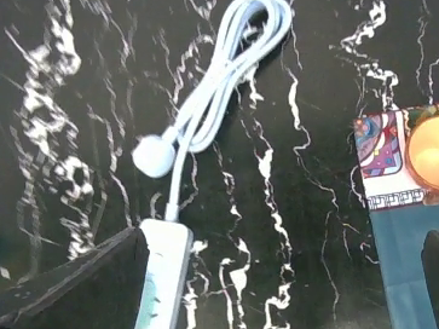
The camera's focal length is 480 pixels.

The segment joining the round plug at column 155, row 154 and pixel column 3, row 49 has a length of 9 in.
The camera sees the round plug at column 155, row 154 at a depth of 18 in.
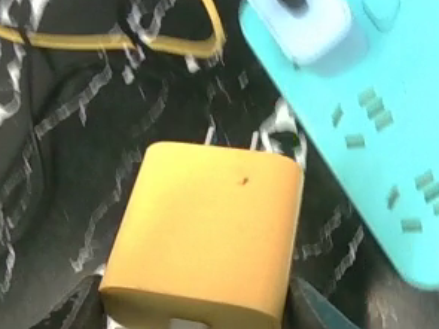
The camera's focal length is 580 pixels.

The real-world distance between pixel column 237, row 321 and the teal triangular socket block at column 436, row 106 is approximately 6 in.
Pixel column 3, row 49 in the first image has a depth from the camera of 21 in.
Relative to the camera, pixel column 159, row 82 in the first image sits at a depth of 20 in.
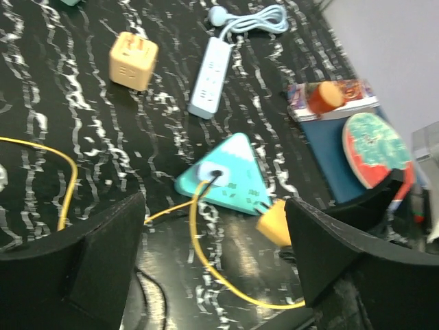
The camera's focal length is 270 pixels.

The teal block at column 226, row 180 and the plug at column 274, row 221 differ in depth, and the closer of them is the plug.
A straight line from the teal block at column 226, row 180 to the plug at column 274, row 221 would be 4 in long.
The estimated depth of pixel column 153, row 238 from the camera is 14 in.
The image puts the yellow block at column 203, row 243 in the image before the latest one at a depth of 5 in.
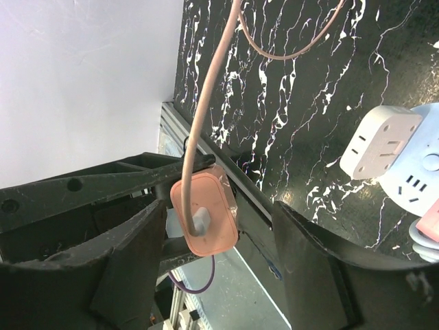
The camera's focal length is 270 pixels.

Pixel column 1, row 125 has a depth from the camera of 24 in.
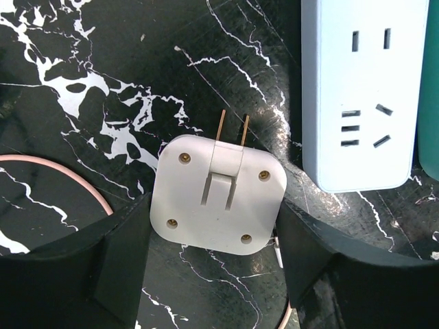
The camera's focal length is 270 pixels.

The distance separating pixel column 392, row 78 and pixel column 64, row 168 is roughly 7 in.
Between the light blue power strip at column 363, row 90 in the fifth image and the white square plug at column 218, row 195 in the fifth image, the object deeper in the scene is the white square plug.
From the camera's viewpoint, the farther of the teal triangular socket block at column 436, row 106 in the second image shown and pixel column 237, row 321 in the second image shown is the teal triangular socket block at column 436, row 106 in the second image shown.
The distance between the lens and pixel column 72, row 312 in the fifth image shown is 3 in.
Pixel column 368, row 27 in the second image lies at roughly 10 in from the camera.
